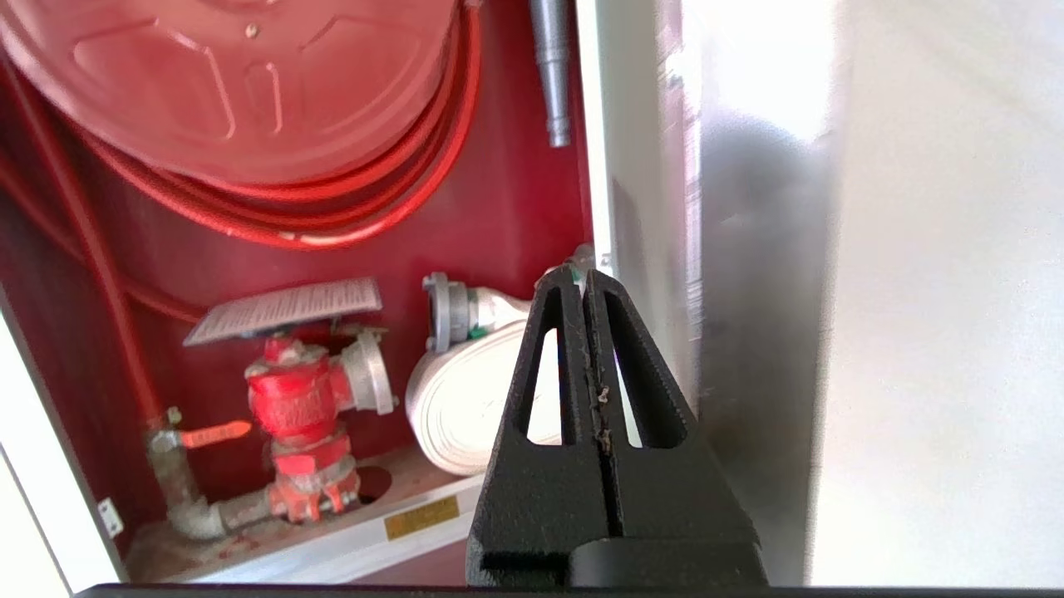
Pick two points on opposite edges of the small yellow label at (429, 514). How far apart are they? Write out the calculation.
True size: about 9.2 cm
Edge pixels: (386, 530), (457, 505)
Apparent size = sqrt((457 - 386)^2 + (530 - 505)^2) = 75 px
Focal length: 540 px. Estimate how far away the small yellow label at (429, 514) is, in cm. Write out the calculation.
Distance from the camera = focal length * true size / apparent size = 540 * 9.2 / 75 = 66.2 cm
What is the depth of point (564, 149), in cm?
77.8
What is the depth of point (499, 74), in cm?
71.3
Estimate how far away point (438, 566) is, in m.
0.71
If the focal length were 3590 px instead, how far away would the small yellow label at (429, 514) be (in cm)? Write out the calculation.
Distance from the camera = focal length * true size / apparent size = 3590 * 9.2 / 75 = 440.4 cm
